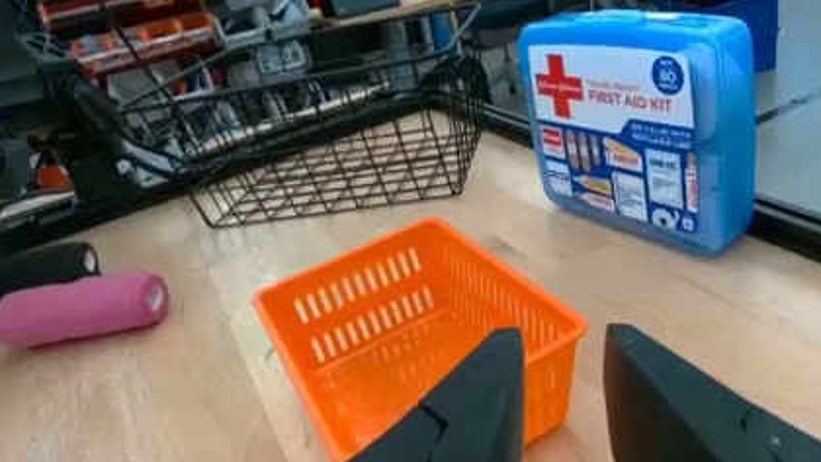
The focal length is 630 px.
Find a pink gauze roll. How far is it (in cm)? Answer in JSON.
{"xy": [98, 306], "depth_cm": 42.4}
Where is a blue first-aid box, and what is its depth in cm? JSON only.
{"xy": [638, 75], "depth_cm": 35.1}
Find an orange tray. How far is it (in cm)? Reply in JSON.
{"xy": [376, 318], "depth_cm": 36.2}
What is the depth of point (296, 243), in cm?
50.9
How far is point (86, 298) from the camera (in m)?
0.425
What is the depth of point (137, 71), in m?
2.135
